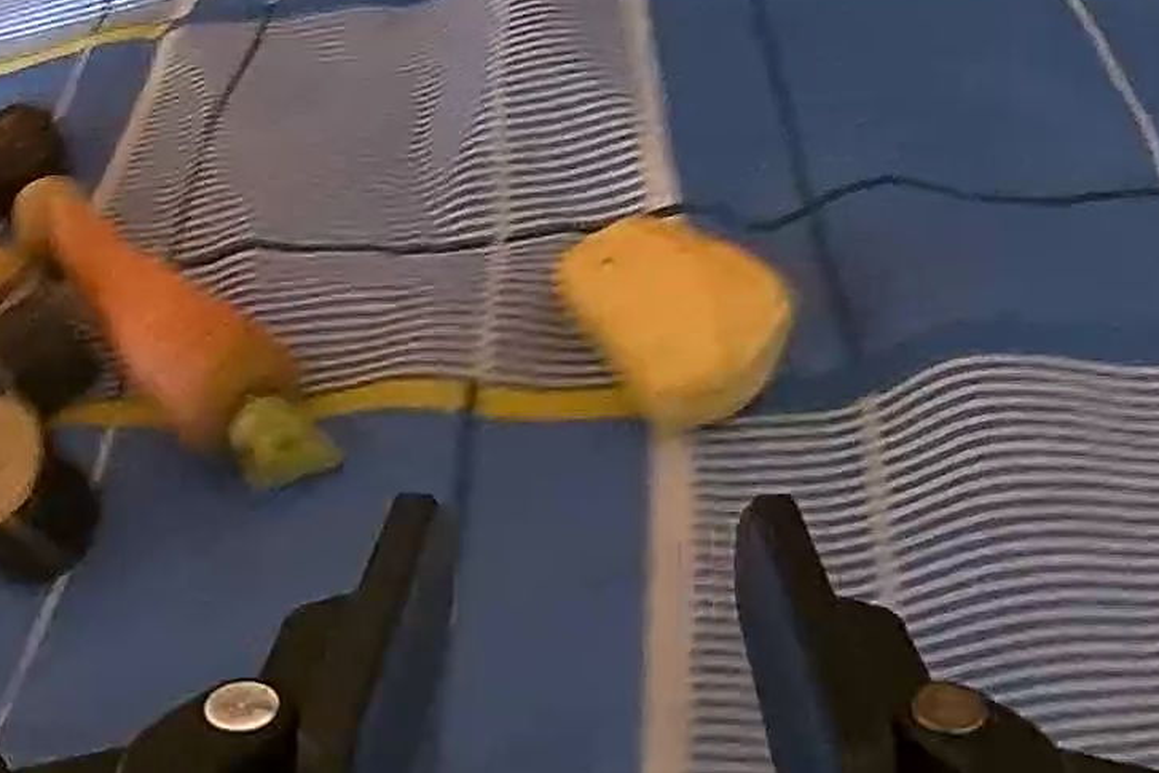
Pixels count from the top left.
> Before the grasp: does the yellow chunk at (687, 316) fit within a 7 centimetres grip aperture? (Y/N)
Y
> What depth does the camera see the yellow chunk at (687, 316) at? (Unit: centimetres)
18.4
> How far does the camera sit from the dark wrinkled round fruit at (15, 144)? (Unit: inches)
10.6
